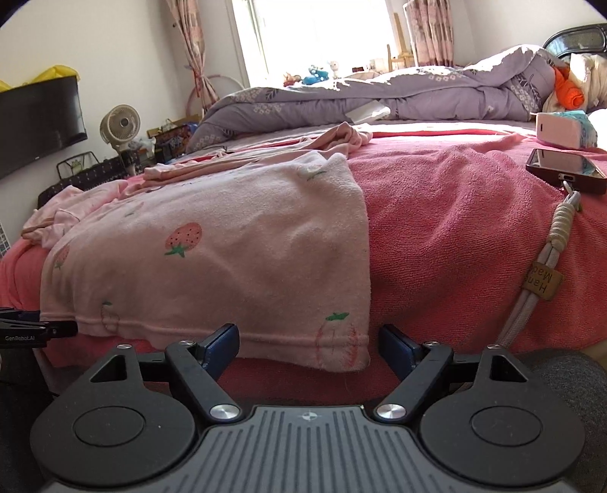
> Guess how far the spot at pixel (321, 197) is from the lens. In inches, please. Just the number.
7.2
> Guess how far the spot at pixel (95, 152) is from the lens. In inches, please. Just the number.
58.7
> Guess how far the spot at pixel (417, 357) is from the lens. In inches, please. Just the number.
3.6
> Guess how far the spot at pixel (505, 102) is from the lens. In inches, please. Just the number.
29.6
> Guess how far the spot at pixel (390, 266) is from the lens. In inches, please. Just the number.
5.6
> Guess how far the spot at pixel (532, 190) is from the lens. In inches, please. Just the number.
5.5
